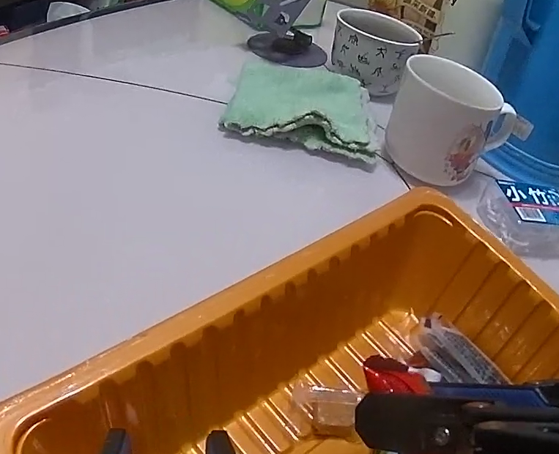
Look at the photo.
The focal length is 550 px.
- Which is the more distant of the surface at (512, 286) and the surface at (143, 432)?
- The surface at (512, 286)
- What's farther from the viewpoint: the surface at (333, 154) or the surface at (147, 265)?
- The surface at (333, 154)
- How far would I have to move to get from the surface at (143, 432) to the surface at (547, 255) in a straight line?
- Approx. 35.4 cm
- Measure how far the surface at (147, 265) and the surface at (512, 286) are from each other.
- Approx. 21.1 cm
